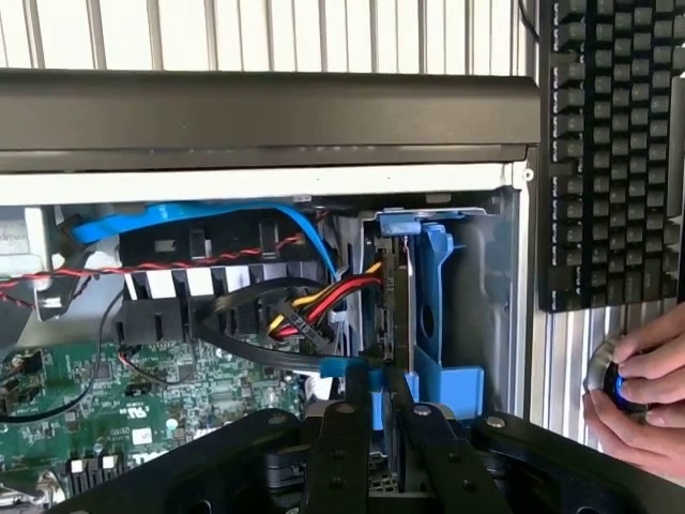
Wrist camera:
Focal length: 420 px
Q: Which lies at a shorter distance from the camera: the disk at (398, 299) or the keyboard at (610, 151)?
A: Closer: the disk
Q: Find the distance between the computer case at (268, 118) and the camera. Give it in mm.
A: The depth is 157 millimeters.
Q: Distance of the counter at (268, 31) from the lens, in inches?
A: 12.5 inches from the camera.
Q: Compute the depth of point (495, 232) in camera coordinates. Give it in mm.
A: Roughly 215 millimeters from the viewpoint.
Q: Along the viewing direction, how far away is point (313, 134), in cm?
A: It's about 16.1 centimeters away.
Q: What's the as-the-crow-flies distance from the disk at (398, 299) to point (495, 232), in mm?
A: They're about 64 millimeters apart.
